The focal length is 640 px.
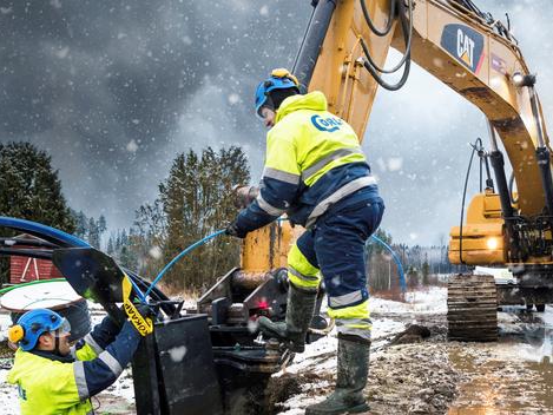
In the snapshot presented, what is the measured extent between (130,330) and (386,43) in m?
3.58

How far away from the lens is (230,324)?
12.9 feet

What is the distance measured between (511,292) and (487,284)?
846 mm

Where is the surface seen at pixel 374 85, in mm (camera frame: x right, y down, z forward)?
(813, -1011, 5270)

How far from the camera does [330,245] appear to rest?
308 cm

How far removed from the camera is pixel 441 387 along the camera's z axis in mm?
4100

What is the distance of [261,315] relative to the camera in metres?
4.01

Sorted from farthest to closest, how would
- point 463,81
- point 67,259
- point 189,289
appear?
point 189,289, point 463,81, point 67,259

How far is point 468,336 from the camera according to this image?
23.4 feet

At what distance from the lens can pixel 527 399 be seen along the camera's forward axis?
151 inches

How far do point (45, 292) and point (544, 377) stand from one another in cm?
503

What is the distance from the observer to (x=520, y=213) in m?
8.25

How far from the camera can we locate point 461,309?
7080mm

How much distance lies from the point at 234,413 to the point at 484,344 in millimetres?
4135

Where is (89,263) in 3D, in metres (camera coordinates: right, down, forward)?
(-0.81, 0.25, 3.01)

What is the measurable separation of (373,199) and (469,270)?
5.96 meters

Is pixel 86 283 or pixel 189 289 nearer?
pixel 86 283

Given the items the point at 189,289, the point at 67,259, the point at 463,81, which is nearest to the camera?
the point at 67,259

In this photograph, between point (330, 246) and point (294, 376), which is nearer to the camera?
point (330, 246)

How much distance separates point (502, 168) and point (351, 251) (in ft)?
18.7

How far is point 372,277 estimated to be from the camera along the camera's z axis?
32.5 meters

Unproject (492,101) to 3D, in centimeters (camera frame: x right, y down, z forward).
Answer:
(250, -123, 720)

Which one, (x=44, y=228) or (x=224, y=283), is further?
(x=224, y=283)
